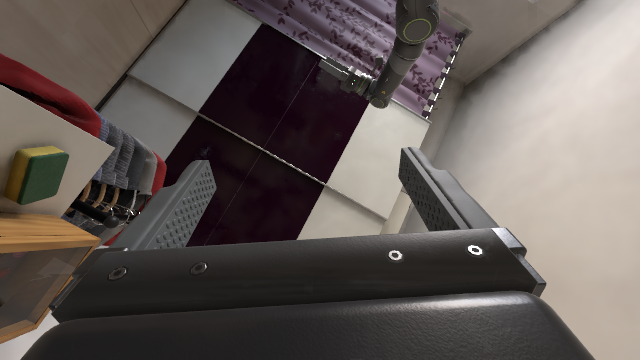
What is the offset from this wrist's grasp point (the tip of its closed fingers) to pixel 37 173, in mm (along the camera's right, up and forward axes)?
(-470, 4, 300)

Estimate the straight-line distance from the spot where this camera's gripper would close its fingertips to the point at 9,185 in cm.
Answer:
58.7

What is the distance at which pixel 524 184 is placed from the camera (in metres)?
1.595

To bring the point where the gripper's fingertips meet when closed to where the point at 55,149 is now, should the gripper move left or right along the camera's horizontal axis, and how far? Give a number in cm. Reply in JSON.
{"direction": "left", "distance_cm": 46.8}

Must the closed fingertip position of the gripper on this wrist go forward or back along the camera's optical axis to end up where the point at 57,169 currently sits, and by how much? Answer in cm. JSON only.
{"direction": "forward", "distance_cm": 33.4}

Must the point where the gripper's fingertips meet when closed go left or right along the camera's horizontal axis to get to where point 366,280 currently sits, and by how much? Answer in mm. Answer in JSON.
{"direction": "right", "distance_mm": 19}

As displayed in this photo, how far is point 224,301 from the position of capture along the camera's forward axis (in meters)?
0.062

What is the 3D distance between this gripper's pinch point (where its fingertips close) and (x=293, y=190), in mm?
1798

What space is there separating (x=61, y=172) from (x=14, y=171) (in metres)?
0.063

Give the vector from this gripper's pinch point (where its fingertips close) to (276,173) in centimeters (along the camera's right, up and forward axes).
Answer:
(-30.1, 3.9, 178.7)

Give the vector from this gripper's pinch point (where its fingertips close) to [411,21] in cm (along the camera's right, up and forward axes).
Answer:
(20.6, 33.6, 42.9)

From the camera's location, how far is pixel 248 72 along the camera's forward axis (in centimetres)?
202.0

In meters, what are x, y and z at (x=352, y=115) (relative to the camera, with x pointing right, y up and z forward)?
(0.251, 0.498, 2.118)

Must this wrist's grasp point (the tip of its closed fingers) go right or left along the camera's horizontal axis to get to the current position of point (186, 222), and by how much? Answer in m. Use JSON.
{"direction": "left", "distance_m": 0.054}

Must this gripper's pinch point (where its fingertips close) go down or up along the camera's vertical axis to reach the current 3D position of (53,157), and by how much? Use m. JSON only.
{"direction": "up", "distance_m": 0.032}

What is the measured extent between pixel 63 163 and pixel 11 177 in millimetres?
69

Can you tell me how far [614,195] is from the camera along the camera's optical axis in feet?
3.697

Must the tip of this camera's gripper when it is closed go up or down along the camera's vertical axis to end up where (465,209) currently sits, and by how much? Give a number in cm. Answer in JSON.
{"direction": "down", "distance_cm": 1.8}

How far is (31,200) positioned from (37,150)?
0.091m

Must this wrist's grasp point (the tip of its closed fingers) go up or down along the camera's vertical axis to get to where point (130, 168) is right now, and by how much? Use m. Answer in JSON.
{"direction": "up", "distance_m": 0.037}
